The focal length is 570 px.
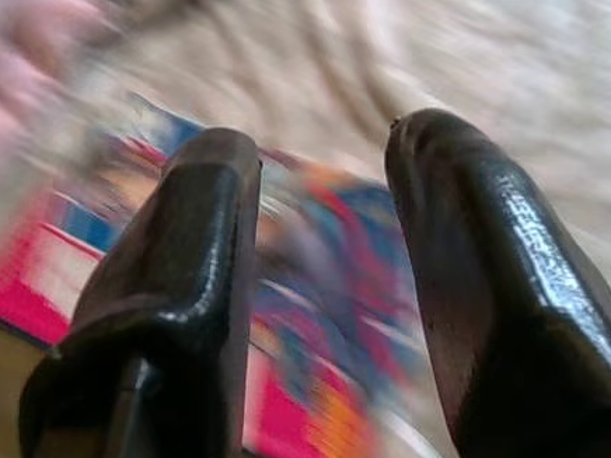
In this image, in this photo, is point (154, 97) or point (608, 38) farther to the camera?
point (608, 38)

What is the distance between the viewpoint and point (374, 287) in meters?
0.273

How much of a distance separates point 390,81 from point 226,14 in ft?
0.451

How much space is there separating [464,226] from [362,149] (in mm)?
284

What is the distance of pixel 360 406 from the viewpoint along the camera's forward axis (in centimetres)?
24.3

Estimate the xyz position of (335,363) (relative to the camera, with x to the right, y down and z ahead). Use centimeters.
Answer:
(1.4, 6.1, 25.4)

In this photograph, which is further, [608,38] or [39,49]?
[608,38]

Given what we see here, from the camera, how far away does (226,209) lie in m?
0.072

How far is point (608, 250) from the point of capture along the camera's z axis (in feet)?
1.014

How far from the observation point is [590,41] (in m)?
0.420

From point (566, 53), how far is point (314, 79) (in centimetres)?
18.9

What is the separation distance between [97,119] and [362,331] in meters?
0.217

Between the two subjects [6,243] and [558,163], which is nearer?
[6,243]

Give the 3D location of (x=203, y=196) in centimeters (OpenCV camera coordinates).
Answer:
(-1.3, -0.4, 7.3)

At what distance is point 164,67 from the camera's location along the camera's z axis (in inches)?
15.34

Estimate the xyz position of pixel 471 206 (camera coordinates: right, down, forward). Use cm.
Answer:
(2.0, -0.3, 6.8)

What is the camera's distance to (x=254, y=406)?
244mm

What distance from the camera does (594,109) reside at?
376 mm

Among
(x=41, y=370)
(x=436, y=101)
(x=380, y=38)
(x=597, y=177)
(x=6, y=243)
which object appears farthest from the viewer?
(x=380, y=38)

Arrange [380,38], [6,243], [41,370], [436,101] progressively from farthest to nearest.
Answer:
[380,38] → [436,101] → [6,243] → [41,370]

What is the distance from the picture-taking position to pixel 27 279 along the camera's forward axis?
0.282 meters

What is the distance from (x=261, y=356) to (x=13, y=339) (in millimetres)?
124

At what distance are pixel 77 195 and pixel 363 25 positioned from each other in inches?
9.34
